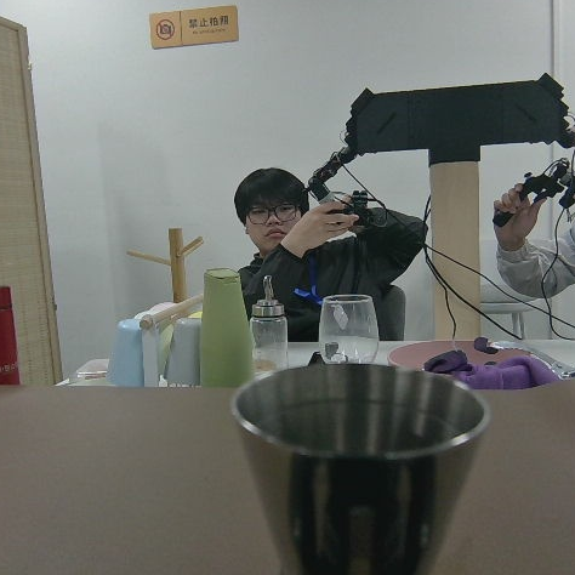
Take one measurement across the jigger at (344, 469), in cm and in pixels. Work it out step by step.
Actual size: about 8.2 cm
Endpoints: (251, 469), (468, 469)
Size in pixels = 468 - 251 = 217 px
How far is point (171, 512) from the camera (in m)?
0.39
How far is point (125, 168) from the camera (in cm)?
256.5
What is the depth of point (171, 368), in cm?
76.3
